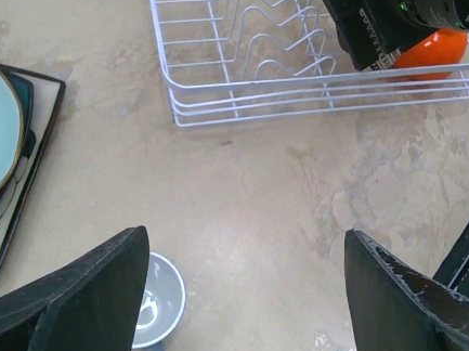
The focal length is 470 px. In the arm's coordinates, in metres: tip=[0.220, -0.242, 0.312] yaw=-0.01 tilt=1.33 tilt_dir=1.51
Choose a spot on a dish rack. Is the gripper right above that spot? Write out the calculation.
Dish rack: pixel (253, 60)
Spot straight below the gripper: (188, 345)
Gap right in the picture: about 0.049 m
Gap up in the picture: about 0.317 m
Picture right, in the arm's axes = (cos(yaw), sin(yaw)) = (cos(-0.01), sin(-0.01)) = (1.000, -0.010)
Picture up, in the arm's axes = (-sin(yaw), cos(yaw)) = (0.010, 1.000)
Move = gap right * picture right + gap up * picture up = 0.049 * (1.000, -0.010) + 0.317 * (0.010, 1.000) = (0.052, 0.317) m
Target = tip + move = (0.220, -0.242) + (0.052, 0.317) = (0.272, 0.075) m
Distance to move = sqrt(0.052^2 + 0.317^2) = 0.321 m
Lined up (within 0.02 m)? 0.321 >= 0.02, so no
